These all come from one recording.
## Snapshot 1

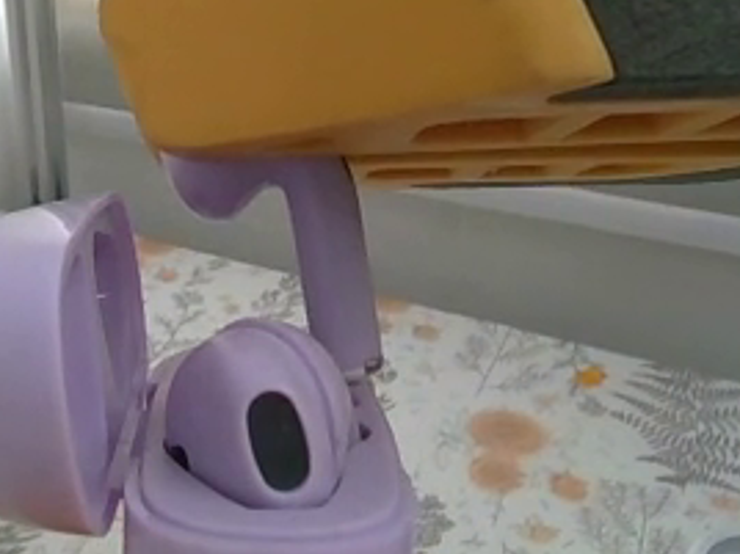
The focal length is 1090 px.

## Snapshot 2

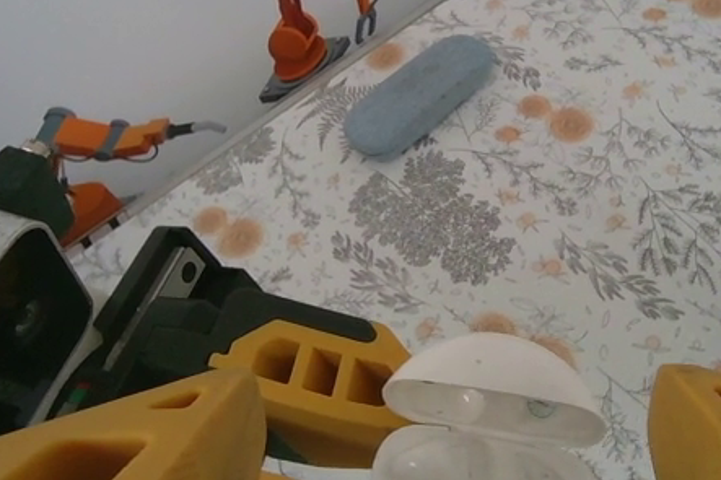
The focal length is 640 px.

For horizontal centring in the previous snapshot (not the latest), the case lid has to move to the right.
